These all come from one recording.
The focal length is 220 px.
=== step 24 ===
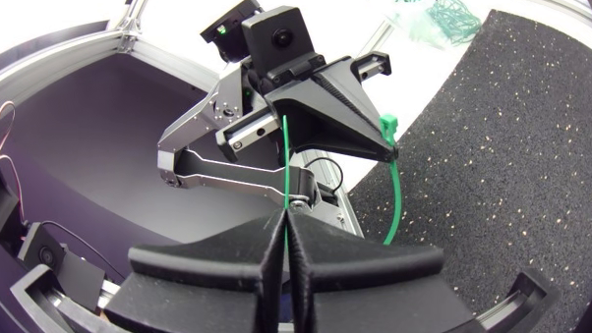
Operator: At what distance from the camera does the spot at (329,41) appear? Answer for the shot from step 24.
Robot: approx. 65.0 cm
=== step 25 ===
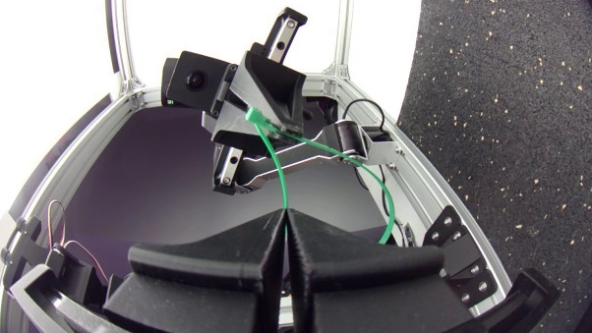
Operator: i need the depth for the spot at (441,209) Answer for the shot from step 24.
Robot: approx. 29.9 cm
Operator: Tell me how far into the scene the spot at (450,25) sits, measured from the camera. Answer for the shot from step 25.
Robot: approx. 23.2 cm
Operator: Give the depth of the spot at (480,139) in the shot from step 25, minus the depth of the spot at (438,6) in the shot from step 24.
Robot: -4.2 cm
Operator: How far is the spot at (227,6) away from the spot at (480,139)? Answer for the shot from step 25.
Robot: approx. 72.6 cm
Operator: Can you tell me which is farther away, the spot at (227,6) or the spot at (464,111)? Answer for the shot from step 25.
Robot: the spot at (227,6)
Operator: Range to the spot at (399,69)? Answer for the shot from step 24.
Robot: approx. 51.8 cm
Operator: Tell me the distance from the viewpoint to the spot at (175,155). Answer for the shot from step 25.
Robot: approx. 78.2 cm
